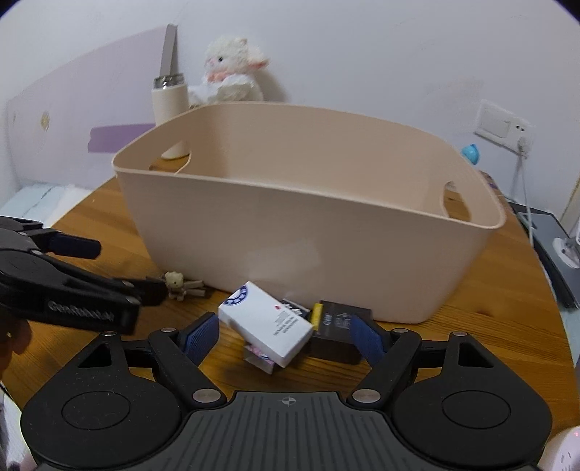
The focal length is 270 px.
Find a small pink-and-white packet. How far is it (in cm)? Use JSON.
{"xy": [259, 359], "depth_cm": 17.3}
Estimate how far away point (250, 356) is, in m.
0.18
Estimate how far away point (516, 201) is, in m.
0.53
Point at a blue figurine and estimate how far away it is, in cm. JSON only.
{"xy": [471, 152], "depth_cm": 45.0}
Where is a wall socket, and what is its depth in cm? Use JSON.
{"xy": [504, 127], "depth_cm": 43.4}
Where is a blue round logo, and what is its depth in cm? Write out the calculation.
Pixel: (243, 295)
Edge pixels: (228, 305), (247, 289)
Span in the image = √((247 − 228)² + (305 − 289)²) = 25 px
Physical span ≈ 1.7 cm
Depth = focal length × physical span / span in the image = 270 × 1.7 / 25 = 18.4 cm
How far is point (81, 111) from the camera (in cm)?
62.7
